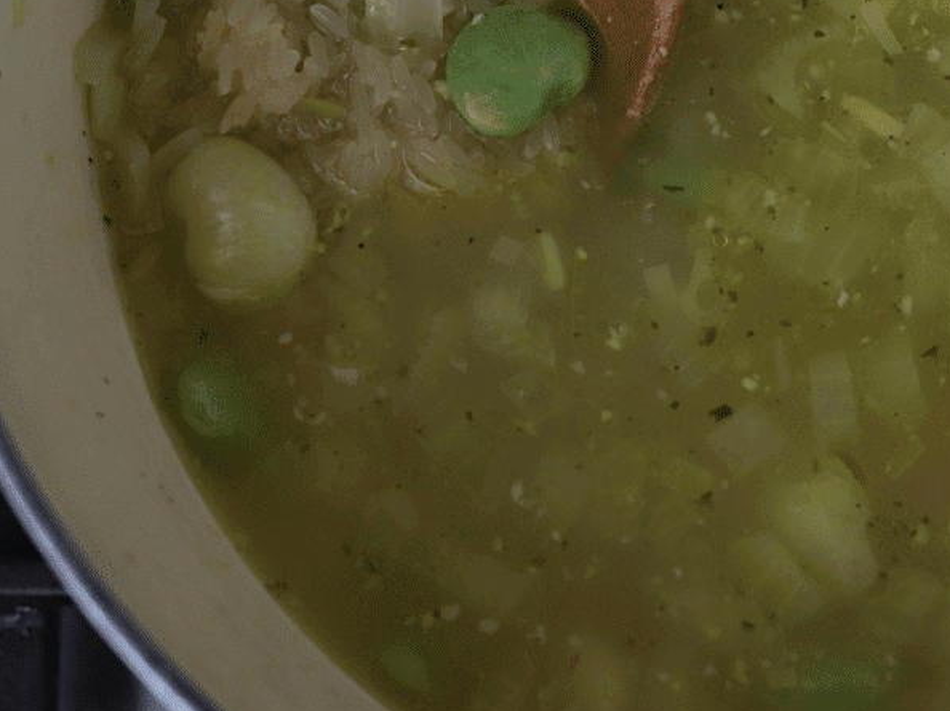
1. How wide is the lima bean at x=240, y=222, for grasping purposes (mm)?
18
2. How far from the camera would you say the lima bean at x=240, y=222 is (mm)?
315
